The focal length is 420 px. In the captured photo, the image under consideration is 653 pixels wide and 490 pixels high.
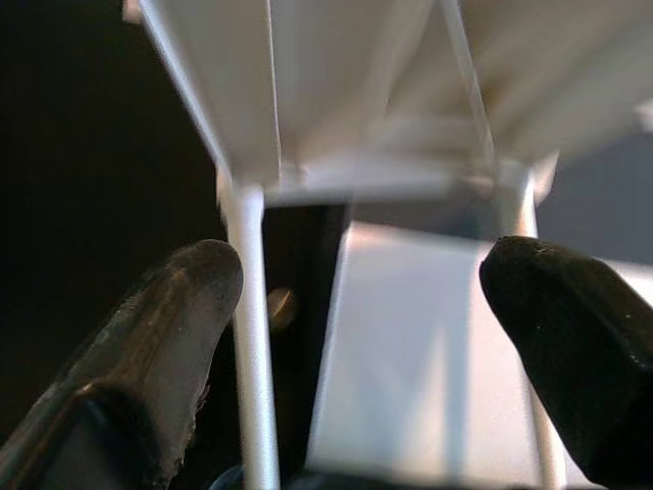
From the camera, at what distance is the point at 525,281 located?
0.084 metres

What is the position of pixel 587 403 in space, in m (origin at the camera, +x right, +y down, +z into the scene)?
(0.042, 0.026, 0.068)

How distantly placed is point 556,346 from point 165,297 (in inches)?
2.75

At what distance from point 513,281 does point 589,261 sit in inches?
0.57

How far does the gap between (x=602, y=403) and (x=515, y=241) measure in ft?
0.147

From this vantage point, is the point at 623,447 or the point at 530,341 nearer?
the point at 623,447

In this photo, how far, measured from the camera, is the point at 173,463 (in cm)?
6.9

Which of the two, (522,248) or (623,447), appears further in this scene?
(522,248)

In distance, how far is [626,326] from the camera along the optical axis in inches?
2.43

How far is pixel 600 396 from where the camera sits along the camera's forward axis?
0.065 meters

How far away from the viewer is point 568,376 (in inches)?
2.86

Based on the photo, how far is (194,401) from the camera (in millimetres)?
82

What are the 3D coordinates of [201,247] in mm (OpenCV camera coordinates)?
(-29, 1, 94)

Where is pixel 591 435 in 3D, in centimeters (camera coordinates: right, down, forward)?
(4.2, 3.1, 6.7)

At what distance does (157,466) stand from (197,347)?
0.020 meters

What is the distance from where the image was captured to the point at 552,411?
3.22 inches

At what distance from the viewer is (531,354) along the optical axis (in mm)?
87

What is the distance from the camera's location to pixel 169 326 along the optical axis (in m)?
0.065

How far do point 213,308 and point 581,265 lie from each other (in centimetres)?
7.0
